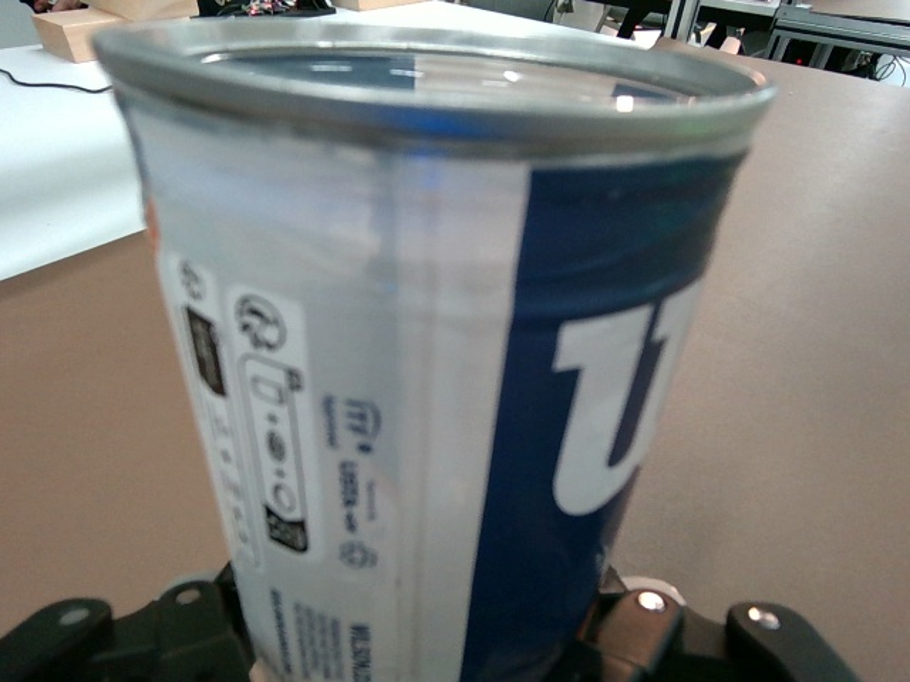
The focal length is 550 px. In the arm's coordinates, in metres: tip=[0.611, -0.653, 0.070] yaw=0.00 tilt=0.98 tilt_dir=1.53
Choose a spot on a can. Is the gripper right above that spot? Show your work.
Can: pixel (434, 240)
Going straight down, the gripper lands at: (424, 656)
Gap right in the image ≈ 0.002 m
Gap up in the image ≈ -0.034 m (measured parallel to the ground, though from here the point appears above the landing spot)
Image right, in the arm's axes = (cos(yaw), sin(yaw)) = (cos(0.00), sin(0.00)) = (1.000, 0.000)
Image up, in the arm's axes = (-sin(yaw), cos(yaw)) = (0.000, 1.000)
Move = gap right × image right + gap up × image up = 0.002 × (1.000, 0.000) + (-0.034) × (0.000, 1.000) = (0.002, -0.034) m
Target = tip + move = (0.611, -0.653) + (0.002, -0.034) = (0.613, -0.687) m
Distance to move = √(0.002² + (-0.034)²) = 0.034 m
Lined up (within 0.02 m)? 0.034 ≥ 0.02, so no
